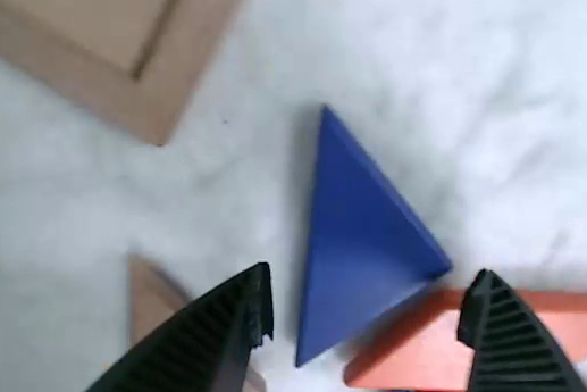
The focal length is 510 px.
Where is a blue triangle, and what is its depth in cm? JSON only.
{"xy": [374, 256], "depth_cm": 12.2}
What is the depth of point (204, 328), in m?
0.10
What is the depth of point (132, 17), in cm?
11.2
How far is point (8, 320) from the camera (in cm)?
13.9
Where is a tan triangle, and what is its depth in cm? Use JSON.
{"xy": [157, 297], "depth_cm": 13.1}
